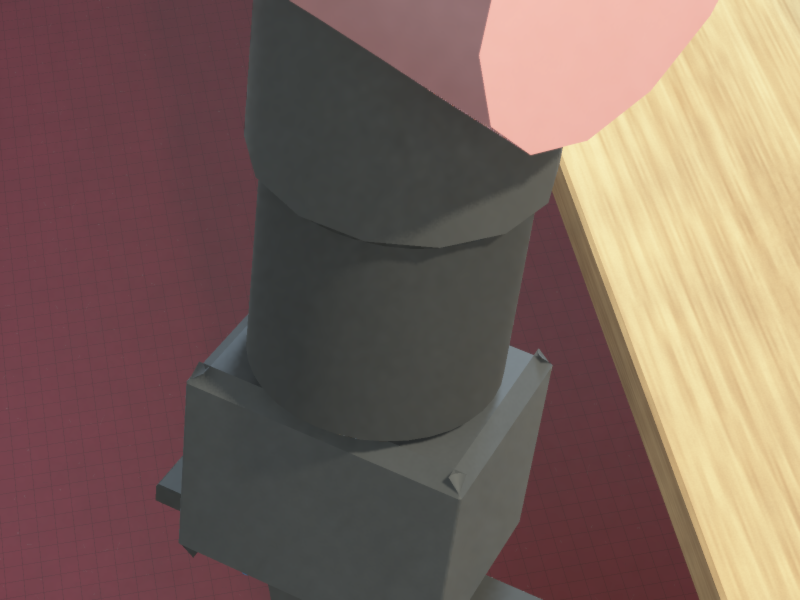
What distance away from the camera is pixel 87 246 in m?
2.126

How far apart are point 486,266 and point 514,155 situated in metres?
0.030

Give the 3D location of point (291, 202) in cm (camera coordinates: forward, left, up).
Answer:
(36.6, 2.1, 1.9)

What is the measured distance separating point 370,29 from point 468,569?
0.153 m

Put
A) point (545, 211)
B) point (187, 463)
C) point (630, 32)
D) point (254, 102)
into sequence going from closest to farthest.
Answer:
point (630, 32) < point (254, 102) < point (187, 463) < point (545, 211)

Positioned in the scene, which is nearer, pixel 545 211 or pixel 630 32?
pixel 630 32

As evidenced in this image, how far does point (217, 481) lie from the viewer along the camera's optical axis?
16.90 inches

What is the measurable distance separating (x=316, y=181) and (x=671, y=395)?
1.584ft

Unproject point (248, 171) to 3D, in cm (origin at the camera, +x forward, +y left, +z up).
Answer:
(220.5, 17.4, 14.8)

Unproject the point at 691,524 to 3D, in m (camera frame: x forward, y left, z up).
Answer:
(0.779, -0.119, -0.091)

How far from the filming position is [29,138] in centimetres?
223.9

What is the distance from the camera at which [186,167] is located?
220.9 cm

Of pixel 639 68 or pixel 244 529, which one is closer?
pixel 639 68

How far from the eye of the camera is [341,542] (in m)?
0.422

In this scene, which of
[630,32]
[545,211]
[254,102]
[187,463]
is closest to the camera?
[630,32]

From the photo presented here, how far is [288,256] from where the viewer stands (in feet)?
1.245

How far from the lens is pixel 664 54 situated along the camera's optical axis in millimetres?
352

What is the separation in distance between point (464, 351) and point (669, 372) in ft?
1.477

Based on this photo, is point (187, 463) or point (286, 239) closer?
point (286, 239)

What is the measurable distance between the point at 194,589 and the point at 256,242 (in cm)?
147.6

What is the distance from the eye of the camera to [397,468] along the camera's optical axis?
0.402 metres

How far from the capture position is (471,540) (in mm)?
422

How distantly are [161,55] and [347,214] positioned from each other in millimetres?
2016
